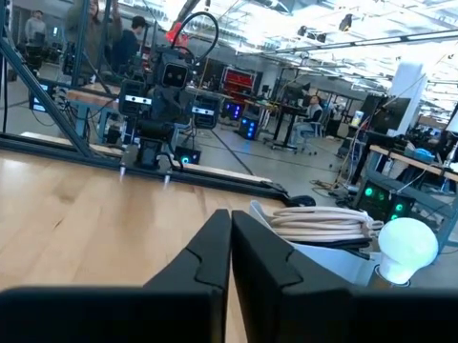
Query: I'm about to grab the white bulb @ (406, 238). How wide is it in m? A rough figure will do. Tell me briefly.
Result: About 0.07 meters.
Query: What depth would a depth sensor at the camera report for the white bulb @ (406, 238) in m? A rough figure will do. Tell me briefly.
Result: Looks like 0.35 meters.
